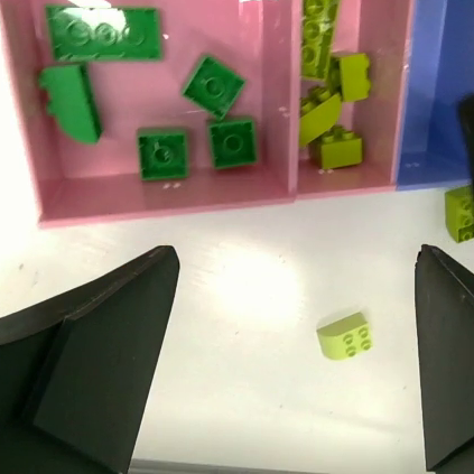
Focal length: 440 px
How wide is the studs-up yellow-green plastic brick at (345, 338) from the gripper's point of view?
4.9 cm
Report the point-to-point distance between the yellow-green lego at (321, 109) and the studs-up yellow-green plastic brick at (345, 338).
22.4 cm
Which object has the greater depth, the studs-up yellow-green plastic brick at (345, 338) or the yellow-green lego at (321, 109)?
the studs-up yellow-green plastic brick
